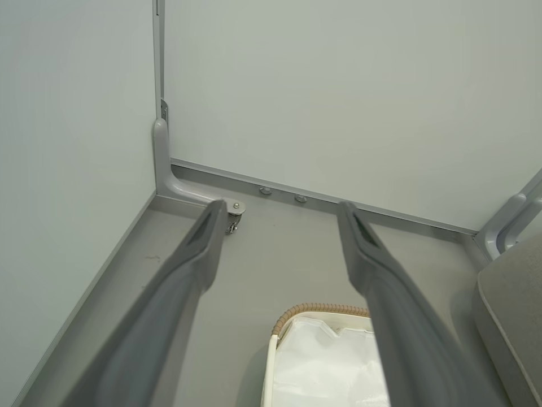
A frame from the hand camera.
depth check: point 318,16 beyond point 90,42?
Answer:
yes
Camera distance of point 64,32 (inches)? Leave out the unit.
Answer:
10.1
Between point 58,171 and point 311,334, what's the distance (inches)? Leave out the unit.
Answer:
16.3
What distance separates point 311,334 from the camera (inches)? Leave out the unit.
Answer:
17.4
